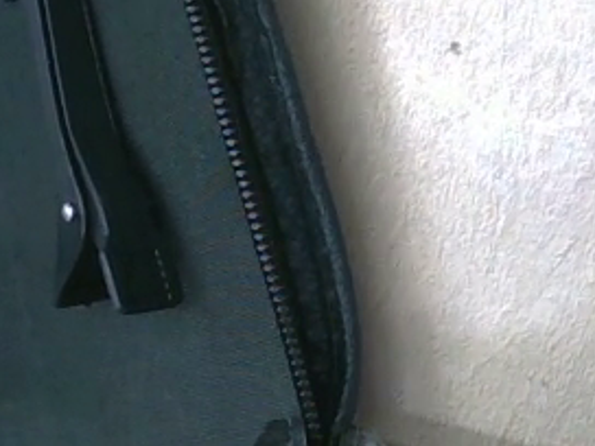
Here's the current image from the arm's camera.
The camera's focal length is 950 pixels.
[request] Which is at less depth: point (585, 390) or point (136, 33)?
[reply] Point (585, 390)
[request] Which is farther out, point (44, 254) or point (215, 329)?
[reply] Point (44, 254)
[request] Need depth of point (436, 353) from the camera. [millimetres]
[reply] 151 millimetres
